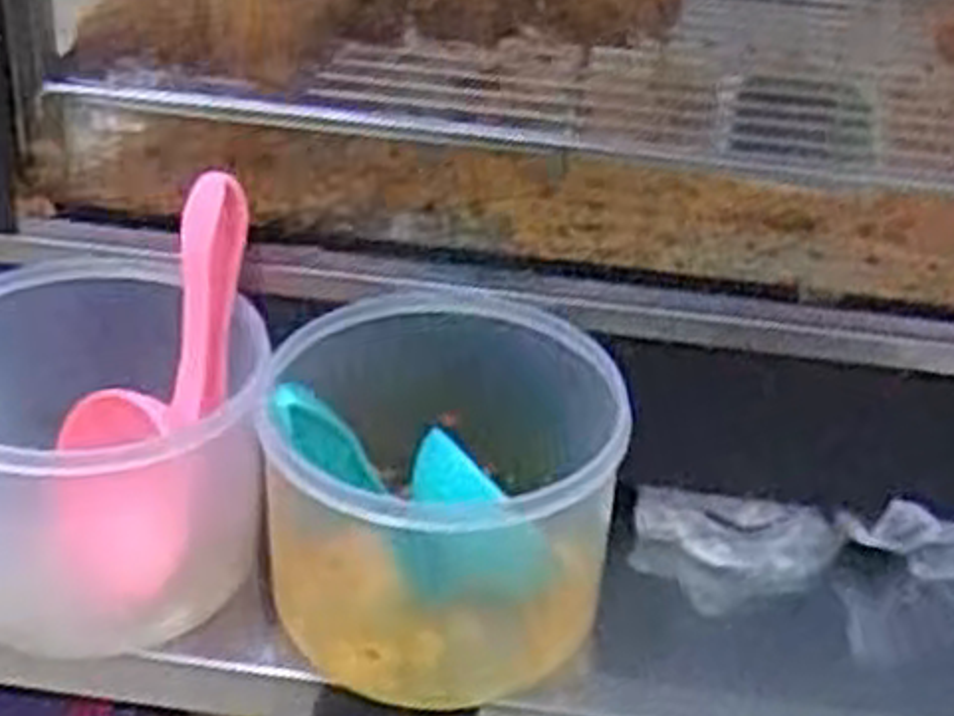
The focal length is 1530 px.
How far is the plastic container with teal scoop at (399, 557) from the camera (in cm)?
73.3
